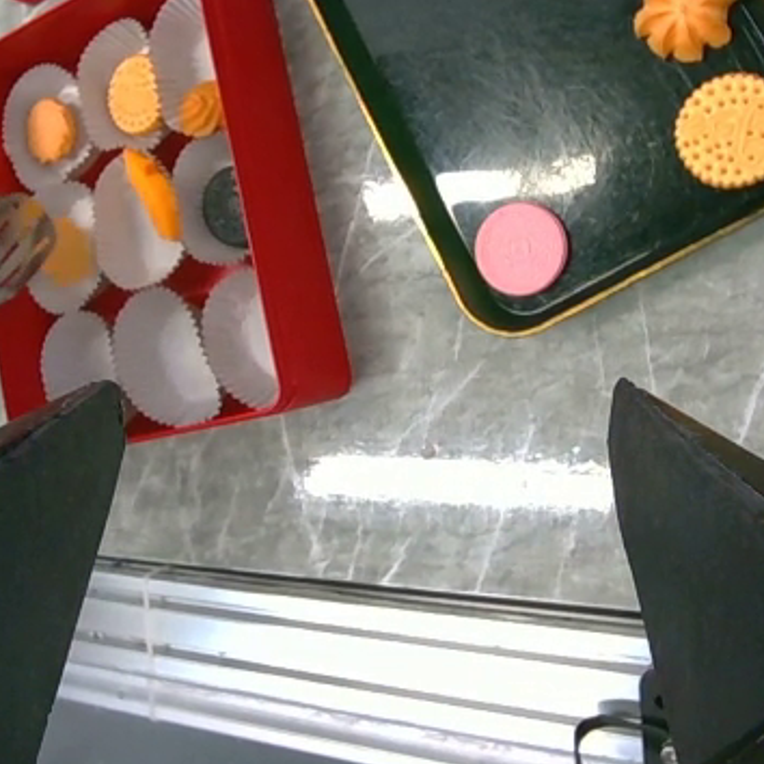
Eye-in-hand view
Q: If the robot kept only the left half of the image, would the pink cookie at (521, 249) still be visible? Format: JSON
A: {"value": "no"}
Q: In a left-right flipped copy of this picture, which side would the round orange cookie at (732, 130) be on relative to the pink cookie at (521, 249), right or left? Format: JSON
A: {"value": "left"}
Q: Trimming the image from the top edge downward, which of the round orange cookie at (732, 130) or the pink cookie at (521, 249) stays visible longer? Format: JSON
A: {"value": "the pink cookie"}
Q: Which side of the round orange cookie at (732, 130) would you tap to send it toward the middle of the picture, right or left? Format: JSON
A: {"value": "right"}
